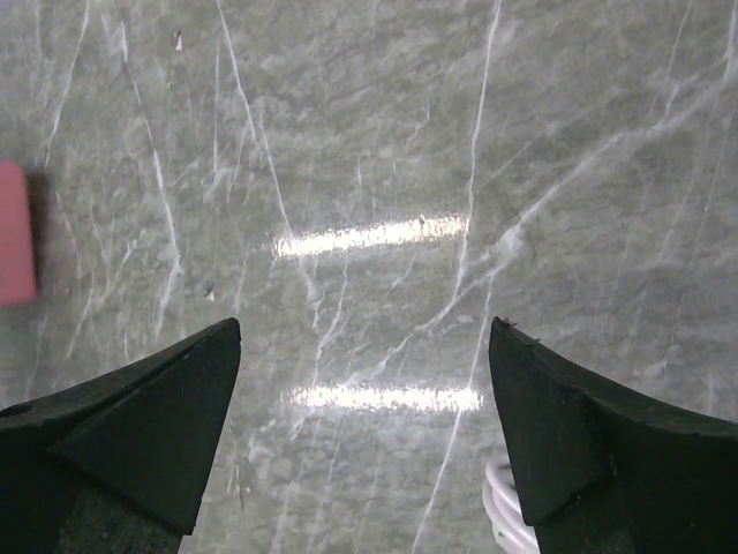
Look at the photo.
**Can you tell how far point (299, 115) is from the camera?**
313 mm.

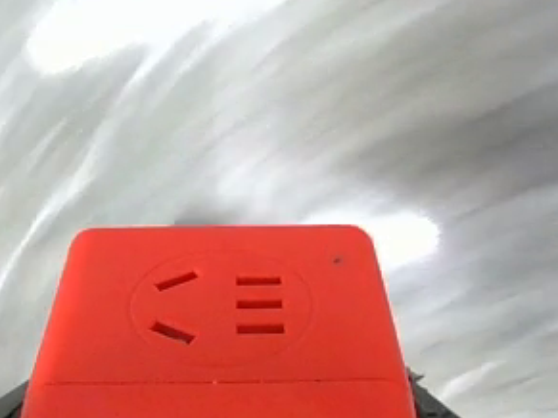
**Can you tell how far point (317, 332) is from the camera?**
116 mm.

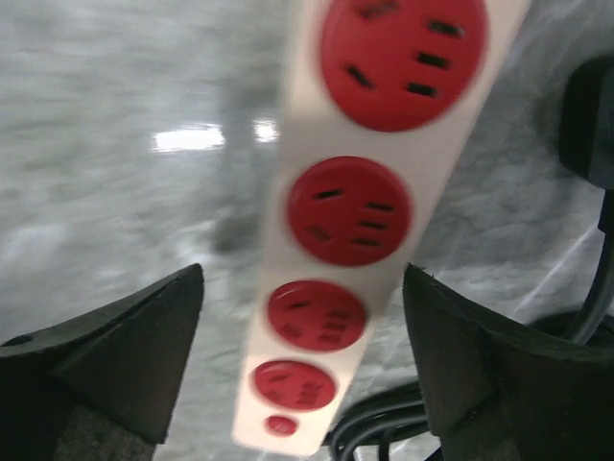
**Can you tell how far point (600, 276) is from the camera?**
129 mm.

